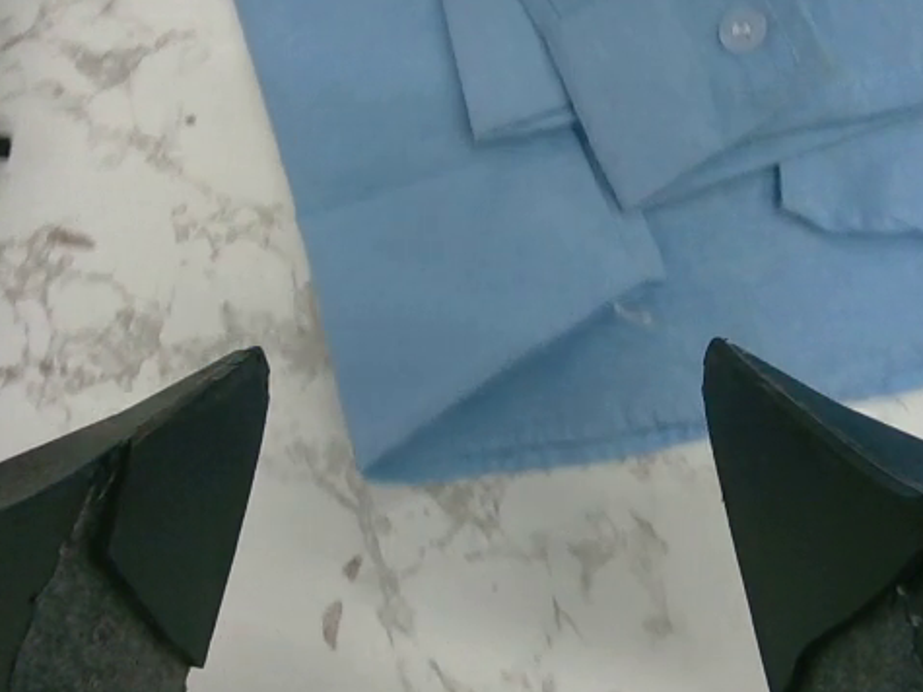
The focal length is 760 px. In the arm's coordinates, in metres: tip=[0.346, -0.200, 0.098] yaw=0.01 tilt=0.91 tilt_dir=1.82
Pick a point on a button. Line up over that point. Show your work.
Button: at (745, 26)
Where the gripper would land: (566, 332)
Gap right in the image ≈ 0.052 m
Gap up in the image ≈ 0.081 m
Image right, in the arm's axes = (cos(yaw), sin(yaw)) = (cos(0.01), sin(0.01)) = (1.000, 0.010)
Image up, in the arm's axes = (-sin(yaw), cos(yaw)) = (-0.010, 1.000)
Move = gap right × image right + gap up × image up = 0.052 × (1.000, 0.010) + 0.081 × (-0.010, 1.000) = (0.051, 0.082) m
Goal = tip + move = (0.346, -0.200) + (0.051, 0.082) = (0.397, -0.118) m
Length of the move = √(0.051² + 0.082²) = 0.097 m
Already lined up (within 0.02 m)? 0.097 ≥ 0.02, so no
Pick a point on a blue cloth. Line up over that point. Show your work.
Blue cloth: at (515, 321)
Where the gripper would land: (566, 332)
Gap right in the image ≈ -0.015 m
Gap up in the image ≈ 0.003 m
Image right, in the arm's axes = (cos(yaw), sin(yaw)) = (cos(0.01), sin(0.01)) = (1.000, 0.010)
Image up, in the arm's axes = (-sin(yaw), cos(yaw)) = (-0.010, 1.000)
Move = gap right × image right + gap up × image up = -0.015 × (1.000, 0.010) + 0.003 × (-0.010, 1.000) = (-0.015, 0.003) m
Goal = tip + move = (0.346, -0.200) + (-0.015, 0.003) = (0.331, -0.197) m
Length of the move = √((-0.015)² + 0.003²) = 0.015 m
Already lined up (within 0.02 m)? 0.015 < 0.02, so yes
